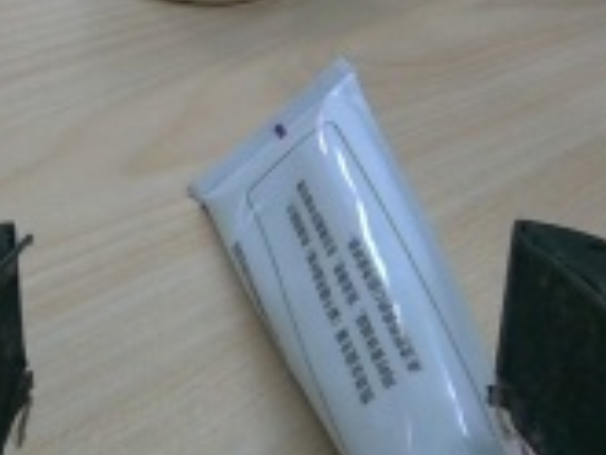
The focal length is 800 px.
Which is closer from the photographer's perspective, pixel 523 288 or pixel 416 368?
pixel 523 288

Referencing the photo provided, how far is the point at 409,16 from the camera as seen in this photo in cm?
27.2

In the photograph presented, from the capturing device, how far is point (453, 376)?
0.113 meters

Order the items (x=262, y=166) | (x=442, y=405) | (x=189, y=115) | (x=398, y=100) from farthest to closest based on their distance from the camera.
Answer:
(x=398, y=100)
(x=189, y=115)
(x=262, y=166)
(x=442, y=405)

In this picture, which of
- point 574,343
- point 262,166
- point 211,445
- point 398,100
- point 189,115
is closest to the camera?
point 574,343

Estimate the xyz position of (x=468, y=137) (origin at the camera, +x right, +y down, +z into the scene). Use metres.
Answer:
(0.044, -0.024, 0.221)

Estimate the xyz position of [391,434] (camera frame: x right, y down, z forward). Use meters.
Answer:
(0.012, 0.029, 0.114)

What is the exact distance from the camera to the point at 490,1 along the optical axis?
293 mm

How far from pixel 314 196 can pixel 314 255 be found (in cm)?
1.4

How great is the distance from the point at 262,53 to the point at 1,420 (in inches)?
6.69

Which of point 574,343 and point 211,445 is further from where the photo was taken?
point 211,445

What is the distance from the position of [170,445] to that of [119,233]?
0.175 feet

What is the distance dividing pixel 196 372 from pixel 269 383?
14mm

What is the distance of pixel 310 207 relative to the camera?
15.2cm

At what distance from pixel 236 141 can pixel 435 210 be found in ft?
0.169

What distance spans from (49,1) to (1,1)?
15 mm

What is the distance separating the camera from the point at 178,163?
19.0 centimetres

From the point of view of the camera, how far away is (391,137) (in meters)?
0.215

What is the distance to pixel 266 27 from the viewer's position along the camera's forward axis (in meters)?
0.250

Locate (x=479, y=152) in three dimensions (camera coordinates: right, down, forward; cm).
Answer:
(4.6, -2.0, 21.7)

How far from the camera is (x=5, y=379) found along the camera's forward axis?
88 millimetres

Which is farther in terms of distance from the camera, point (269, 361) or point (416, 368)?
point (269, 361)

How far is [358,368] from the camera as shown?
12.3 centimetres
